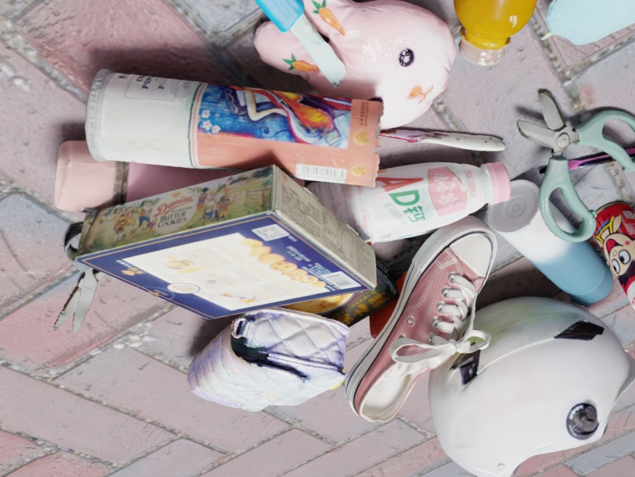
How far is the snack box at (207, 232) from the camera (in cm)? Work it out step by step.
Opposite edges: (87, 266), (339, 220)
Physical size across the line of sight ≈ 21.8 cm
Size in pixels = √((339 − 87)² + (266 − 220)²) = 256 px
Focal length ≈ 720 px
Distance from the camera = focal length × physical size / size in pixels = 720 × 21.8 / 256 = 61.3 cm
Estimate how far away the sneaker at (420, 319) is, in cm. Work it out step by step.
Opposite edges: (481, 220), (368, 422)
Physical size across the line of sight ≈ 23.6 cm
Size in pixels = √((481 − 368)² + (422 − 220)²) = 231 px
Distance from the camera = focal length × physical size / size in pixels = 720 × 23.6 / 231 = 73.6 cm
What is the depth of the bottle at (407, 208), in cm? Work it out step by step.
Opposite edges: (324, 206), (508, 172)
Physical size across the line of sight ≈ 18.1 cm
Size in pixels = √((508 − 324)² + (206 − 172)²) = 187 px
Distance from the camera = focal length × physical size / size in pixels = 720 × 18.1 / 187 = 69.7 cm
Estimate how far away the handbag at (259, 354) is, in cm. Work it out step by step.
Opposite edges: (188, 371), (344, 371)
Physical size across the line of sight ≈ 17.0 cm
Size in pixels = 344 − 188 = 156 px
Distance from the camera = focal length × physical size / size in pixels = 720 × 17.0 / 156 = 78.5 cm
